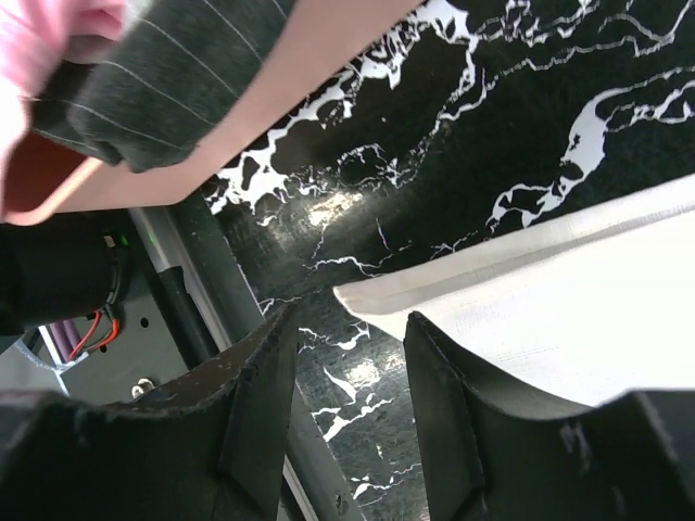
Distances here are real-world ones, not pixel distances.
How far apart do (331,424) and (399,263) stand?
0.095 meters

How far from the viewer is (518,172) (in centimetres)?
18.2

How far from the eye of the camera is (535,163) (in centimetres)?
17.9

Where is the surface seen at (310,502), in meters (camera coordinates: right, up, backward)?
(-0.024, -0.136, -0.243)

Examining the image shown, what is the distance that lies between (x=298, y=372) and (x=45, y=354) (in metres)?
0.194

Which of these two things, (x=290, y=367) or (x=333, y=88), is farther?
(x=333, y=88)

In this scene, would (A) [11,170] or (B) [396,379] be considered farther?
(B) [396,379]

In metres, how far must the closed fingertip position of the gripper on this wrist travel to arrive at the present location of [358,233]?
0.069

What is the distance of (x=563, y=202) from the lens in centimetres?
17.7

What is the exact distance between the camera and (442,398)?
0.089 metres

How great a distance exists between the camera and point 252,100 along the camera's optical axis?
0.174 m

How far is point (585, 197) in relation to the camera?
0.174 m

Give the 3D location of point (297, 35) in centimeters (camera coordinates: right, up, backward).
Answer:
(-1.9, 8.0, -14.7)

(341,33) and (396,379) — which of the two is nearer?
(341,33)

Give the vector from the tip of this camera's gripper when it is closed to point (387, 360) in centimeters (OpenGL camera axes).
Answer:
(1.9, -2.8, -6.3)

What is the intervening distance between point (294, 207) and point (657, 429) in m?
0.199

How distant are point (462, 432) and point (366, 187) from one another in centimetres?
14.8

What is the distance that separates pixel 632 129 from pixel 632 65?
0.080ft

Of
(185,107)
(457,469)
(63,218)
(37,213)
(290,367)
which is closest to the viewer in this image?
(457,469)

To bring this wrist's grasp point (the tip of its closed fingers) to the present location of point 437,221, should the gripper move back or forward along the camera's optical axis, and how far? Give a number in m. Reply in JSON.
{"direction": "forward", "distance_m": 0.046}

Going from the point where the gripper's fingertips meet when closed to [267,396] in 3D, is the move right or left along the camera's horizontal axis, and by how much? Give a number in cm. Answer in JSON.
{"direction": "left", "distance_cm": 1.9}

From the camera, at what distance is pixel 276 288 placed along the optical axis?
22.8cm

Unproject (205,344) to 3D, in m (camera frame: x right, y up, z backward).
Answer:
(-0.087, -0.047, -0.253)

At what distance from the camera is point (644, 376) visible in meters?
0.174

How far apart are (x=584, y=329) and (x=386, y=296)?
88 millimetres

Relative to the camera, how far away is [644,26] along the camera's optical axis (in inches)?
6.33

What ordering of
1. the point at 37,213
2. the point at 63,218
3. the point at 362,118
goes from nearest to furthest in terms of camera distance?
the point at 37,213
the point at 362,118
the point at 63,218
